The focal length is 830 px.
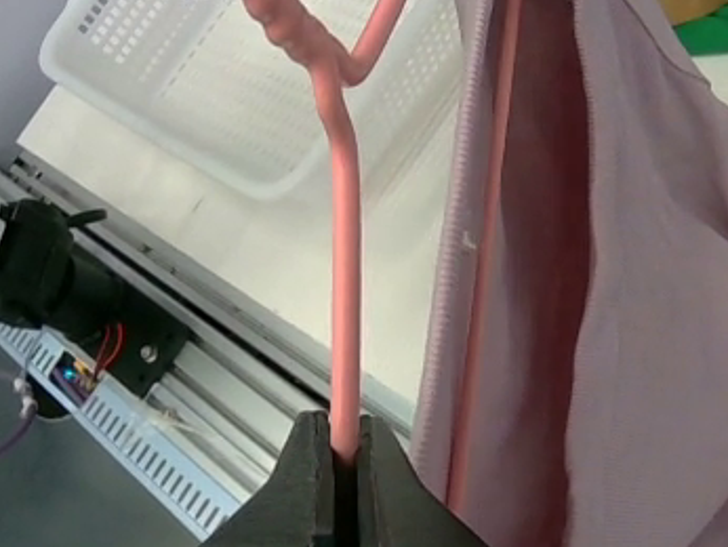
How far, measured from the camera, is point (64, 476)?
67.2cm

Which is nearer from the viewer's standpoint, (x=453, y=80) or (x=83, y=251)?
(x=453, y=80)

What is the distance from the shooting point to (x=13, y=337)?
0.759m

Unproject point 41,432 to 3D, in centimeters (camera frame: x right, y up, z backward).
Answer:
(-28.0, -13.8, -70.3)

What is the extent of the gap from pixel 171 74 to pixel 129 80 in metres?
0.042

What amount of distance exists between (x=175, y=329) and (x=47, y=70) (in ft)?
0.831

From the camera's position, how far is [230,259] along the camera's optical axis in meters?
0.683

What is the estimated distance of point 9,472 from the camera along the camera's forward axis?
701mm

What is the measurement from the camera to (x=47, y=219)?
24.47 inches

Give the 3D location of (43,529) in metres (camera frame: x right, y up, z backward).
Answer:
(-0.264, -0.210, -0.661)

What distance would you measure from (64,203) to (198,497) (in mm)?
363

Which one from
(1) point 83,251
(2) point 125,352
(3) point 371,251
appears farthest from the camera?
(1) point 83,251

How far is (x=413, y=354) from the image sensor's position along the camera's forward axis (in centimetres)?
57.8

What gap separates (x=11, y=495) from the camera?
69.0cm

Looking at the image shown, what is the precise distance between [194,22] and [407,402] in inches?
17.67

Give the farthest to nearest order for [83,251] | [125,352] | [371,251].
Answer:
[83,251] > [125,352] > [371,251]

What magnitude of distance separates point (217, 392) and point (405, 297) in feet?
0.545

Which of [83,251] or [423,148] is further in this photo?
[83,251]

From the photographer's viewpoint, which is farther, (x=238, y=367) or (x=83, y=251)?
(x=83, y=251)

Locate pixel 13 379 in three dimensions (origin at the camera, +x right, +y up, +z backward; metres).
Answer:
(-0.319, -0.097, -0.741)

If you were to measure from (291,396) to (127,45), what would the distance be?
384 millimetres

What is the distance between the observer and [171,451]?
63.1cm

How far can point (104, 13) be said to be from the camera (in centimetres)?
75.1
